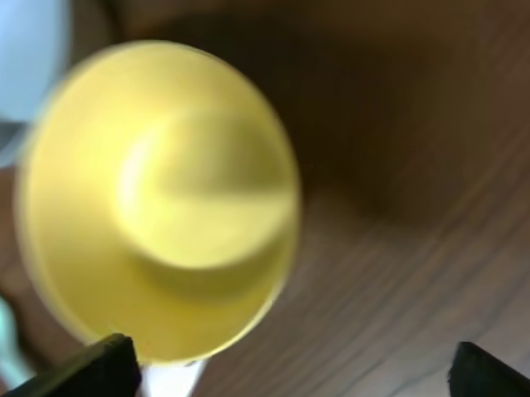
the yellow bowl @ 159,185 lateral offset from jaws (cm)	6.3 left
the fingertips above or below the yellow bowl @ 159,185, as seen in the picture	below
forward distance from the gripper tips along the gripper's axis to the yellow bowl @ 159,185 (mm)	115
